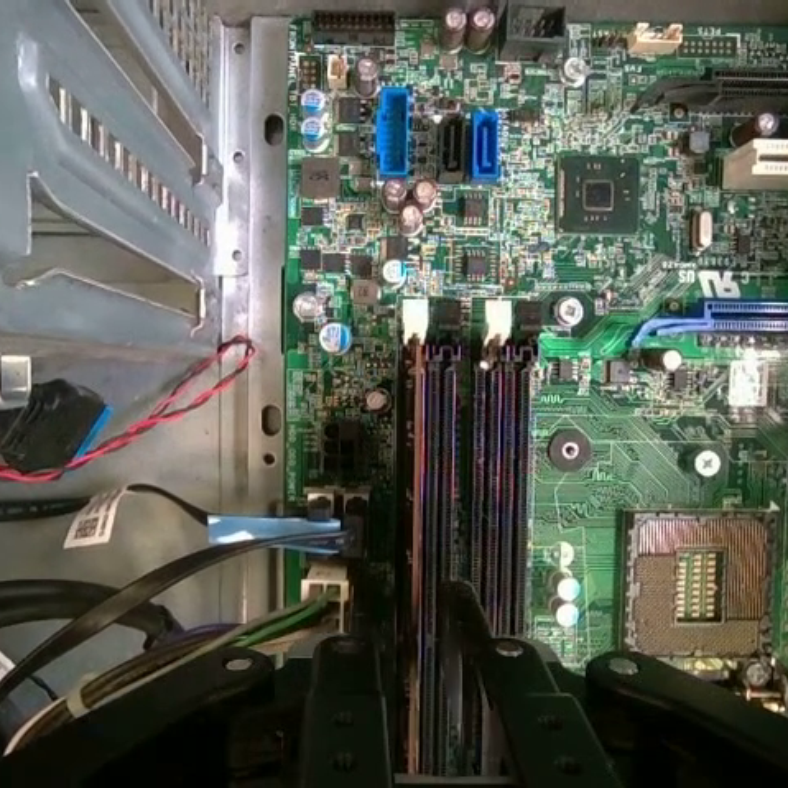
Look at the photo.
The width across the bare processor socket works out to 42 mm.
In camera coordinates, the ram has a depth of 173 mm.
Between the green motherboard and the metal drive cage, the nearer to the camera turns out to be the metal drive cage.
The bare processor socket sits 187 mm from the camera.
